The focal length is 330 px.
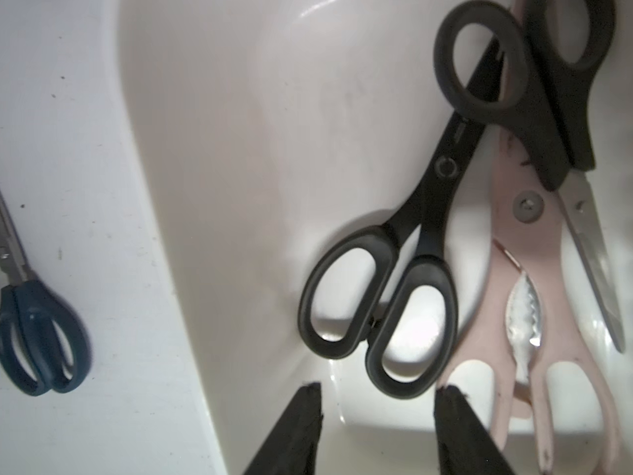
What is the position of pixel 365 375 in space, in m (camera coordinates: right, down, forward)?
(0.027, 0.065, 0.173)

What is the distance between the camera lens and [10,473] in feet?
1.039

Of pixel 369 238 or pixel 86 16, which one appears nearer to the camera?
pixel 369 238

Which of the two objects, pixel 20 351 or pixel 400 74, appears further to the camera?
pixel 20 351

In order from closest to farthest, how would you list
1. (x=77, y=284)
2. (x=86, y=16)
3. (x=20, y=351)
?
(x=86, y=16)
(x=77, y=284)
(x=20, y=351)

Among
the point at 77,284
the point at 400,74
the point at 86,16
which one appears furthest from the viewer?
the point at 77,284

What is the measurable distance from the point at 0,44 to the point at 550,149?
0.282 m

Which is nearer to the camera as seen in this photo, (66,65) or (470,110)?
(470,110)

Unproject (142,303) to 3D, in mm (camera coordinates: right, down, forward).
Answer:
(-99, 35, 216)

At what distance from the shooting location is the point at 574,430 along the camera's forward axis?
139mm

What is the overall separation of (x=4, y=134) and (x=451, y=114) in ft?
0.828

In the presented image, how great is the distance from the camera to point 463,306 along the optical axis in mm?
145

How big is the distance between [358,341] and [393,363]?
0.022 m

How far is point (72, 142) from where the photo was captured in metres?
0.205

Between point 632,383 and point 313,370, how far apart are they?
14.4 cm

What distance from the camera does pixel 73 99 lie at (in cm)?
19.7

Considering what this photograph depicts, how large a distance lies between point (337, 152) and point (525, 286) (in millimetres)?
99

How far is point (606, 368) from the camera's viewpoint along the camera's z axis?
12.7cm

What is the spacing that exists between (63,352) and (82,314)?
34 millimetres

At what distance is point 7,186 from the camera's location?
0.762 feet

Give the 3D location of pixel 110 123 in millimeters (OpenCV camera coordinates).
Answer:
(-106, -57, 192)

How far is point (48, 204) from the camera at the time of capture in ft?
0.734

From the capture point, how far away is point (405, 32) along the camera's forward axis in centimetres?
12.4
